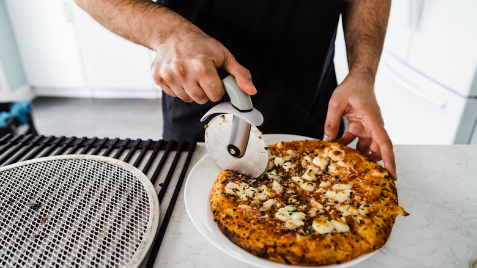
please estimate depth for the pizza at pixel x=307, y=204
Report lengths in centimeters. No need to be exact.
around 53 cm
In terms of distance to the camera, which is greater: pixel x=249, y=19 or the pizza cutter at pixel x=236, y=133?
pixel x=249, y=19
